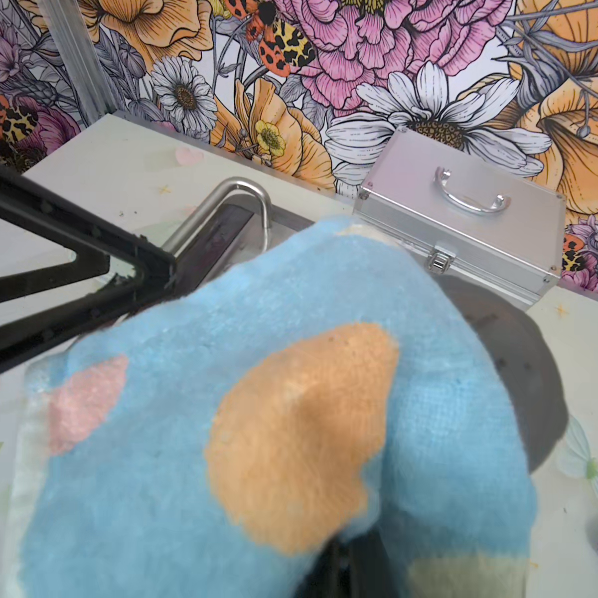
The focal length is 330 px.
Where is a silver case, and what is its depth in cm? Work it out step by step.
Position in the image: (502, 250)
Opposite edges: (367, 175), (560, 262)
Size in the image = sqrt((560 - 367)^2 + (262 - 175)^2) = 212 px
Physical size: about 25.2 cm
Depth = focal length * physical size / size in the image = 330 * 25.2 / 212 = 39.2 cm
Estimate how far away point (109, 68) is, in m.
0.609
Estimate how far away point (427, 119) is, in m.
0.515
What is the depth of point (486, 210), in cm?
41.8
